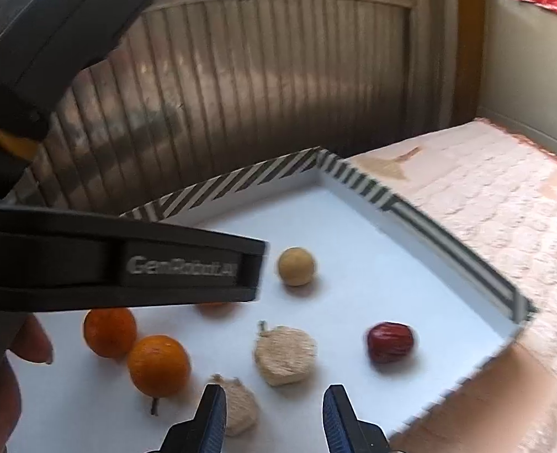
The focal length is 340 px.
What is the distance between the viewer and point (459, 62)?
585mm

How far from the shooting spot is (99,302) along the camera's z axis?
0.201 feet

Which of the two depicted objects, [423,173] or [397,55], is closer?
[423,173]

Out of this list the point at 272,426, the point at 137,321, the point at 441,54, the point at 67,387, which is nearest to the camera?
the point at 272,426

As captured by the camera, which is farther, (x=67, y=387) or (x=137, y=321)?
(x=137, y=321)

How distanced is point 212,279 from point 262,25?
38.6cm

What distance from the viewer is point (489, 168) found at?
0.362m

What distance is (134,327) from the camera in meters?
0.182

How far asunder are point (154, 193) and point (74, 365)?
238 mm

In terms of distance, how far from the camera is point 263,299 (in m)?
0.210

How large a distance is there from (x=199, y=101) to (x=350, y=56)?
0.252m

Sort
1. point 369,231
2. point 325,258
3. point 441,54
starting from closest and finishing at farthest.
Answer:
1. point 325,258
2. point 369,231
3. point 441,54

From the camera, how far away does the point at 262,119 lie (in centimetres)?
43.2

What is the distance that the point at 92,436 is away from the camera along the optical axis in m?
0.137

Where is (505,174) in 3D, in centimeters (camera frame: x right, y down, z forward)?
(27.7, -8.1, 35.2)

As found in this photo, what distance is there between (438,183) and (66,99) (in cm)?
37.8

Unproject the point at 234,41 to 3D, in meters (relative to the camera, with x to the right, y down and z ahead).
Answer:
(-0.048, -0.223, 0.359)

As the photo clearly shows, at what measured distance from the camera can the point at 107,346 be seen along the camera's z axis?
165mm

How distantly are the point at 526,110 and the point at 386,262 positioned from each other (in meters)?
0.655

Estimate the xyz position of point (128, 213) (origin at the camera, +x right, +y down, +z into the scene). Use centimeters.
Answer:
(-11.5, -1.4, 24.6)

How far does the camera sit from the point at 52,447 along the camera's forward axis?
0.425 ft

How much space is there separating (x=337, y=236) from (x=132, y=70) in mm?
262

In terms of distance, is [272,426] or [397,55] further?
[397,55]
